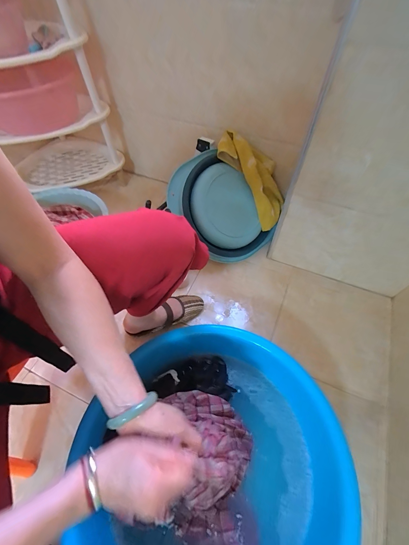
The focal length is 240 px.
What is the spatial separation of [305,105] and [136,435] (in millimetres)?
949

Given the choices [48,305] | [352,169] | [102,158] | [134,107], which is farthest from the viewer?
[102,158]

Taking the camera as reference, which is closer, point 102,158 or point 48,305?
point 48,305

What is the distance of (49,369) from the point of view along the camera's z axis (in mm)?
663

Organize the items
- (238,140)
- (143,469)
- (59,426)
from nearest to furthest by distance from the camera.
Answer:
(143,469) → (59,426) → (238,140)

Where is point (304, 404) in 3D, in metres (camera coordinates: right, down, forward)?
(0.215, 0.282, 0.523)

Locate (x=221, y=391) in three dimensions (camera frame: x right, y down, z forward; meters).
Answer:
(0.039, 0.273, 0.561)

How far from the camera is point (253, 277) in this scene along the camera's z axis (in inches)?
32.94

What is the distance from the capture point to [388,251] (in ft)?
2.24

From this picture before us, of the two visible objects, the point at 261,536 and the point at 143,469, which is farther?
the point at 261,536

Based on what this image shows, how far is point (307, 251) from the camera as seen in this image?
784 mm

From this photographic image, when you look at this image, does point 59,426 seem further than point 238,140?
No

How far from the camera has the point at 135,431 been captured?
0.30 m

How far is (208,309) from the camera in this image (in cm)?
78.7

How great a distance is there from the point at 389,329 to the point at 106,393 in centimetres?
78.1

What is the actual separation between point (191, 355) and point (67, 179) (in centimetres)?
89.2

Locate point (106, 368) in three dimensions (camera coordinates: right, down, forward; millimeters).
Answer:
(-124, 122, 311)

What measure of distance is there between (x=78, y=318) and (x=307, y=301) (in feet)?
2.29

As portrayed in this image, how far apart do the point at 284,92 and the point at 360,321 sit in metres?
0.78

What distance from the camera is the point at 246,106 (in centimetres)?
74.1

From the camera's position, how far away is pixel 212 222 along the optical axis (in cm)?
76.6

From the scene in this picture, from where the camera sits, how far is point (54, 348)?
450mm

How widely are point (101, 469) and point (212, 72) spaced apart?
937mm
